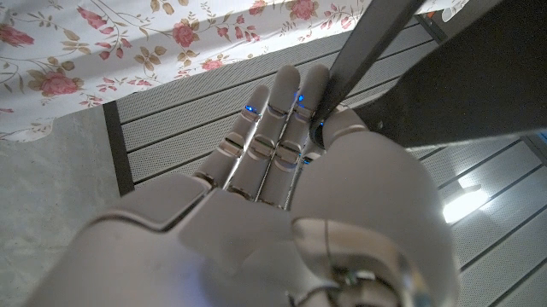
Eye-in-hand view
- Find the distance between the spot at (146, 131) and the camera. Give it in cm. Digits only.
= 122.9
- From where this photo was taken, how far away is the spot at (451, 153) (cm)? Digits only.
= 130.4
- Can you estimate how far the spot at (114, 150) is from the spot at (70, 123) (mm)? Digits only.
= 259
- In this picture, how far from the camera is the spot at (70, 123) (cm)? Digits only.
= 93.9
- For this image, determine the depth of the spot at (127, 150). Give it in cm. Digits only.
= 117.9
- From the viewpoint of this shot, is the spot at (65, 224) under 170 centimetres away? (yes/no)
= Yes
